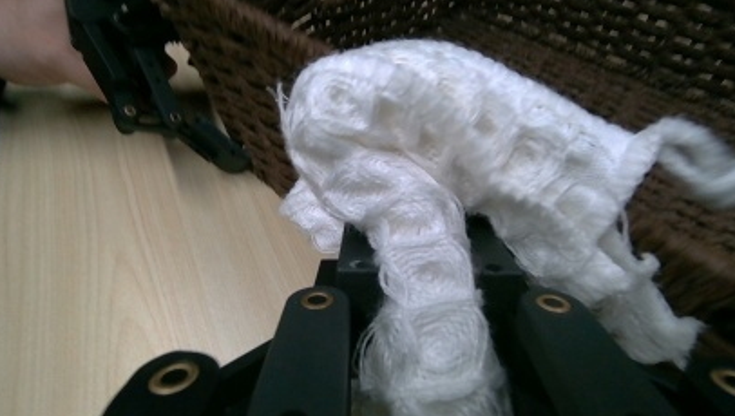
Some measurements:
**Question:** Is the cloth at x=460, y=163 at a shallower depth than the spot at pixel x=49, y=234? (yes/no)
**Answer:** yes

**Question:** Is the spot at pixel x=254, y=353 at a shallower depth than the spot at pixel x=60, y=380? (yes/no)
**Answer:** yes

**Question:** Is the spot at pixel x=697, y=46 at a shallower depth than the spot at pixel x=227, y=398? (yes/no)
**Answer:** no

